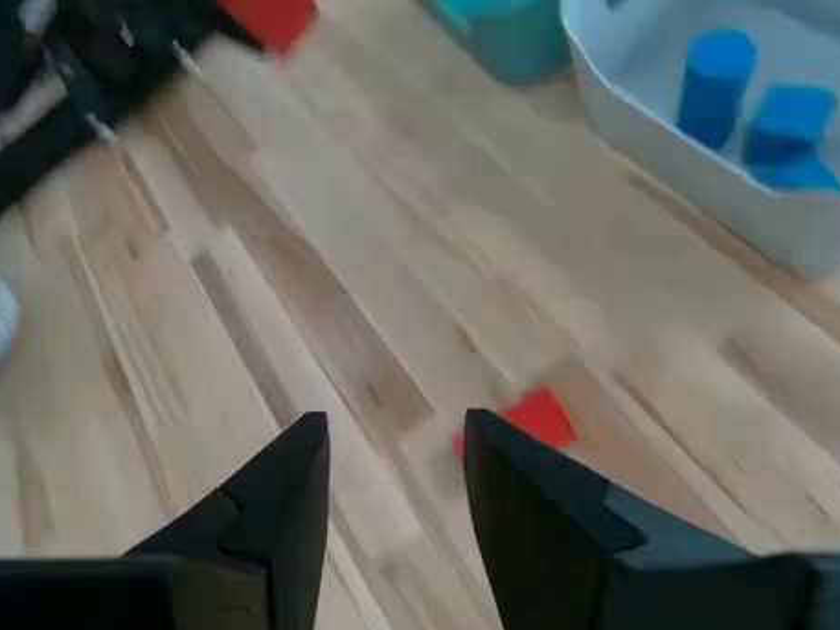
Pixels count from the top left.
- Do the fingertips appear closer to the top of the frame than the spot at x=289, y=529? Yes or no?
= yes
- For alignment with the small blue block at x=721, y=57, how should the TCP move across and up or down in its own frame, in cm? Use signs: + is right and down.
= (18.1, -8.1)
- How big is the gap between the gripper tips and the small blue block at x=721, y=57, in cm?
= 30.9
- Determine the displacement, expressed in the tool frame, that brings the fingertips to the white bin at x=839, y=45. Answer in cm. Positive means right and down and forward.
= (28.0, -9.2, 29.1)
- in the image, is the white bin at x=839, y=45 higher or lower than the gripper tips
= higher
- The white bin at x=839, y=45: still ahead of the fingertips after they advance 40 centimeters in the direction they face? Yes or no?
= no
